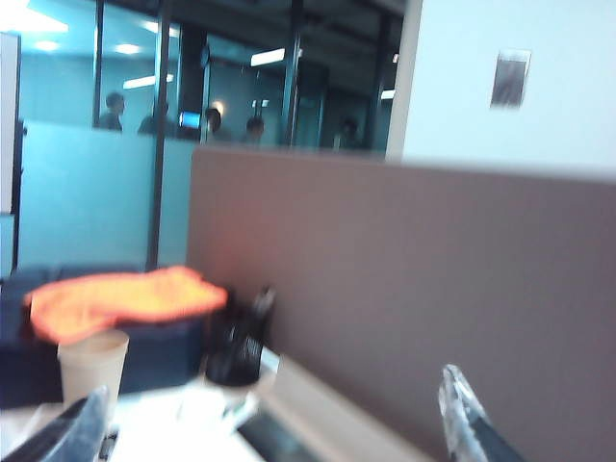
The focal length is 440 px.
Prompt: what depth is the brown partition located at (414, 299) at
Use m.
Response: 0.49

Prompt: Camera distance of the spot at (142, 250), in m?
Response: 2.71

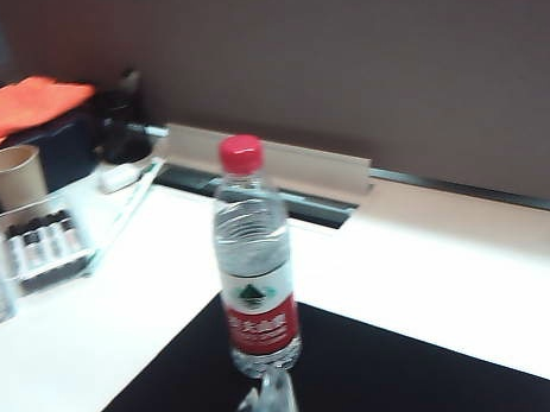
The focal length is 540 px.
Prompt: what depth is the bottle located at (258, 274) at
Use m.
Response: 0.43

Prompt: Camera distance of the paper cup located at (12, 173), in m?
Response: 0.73

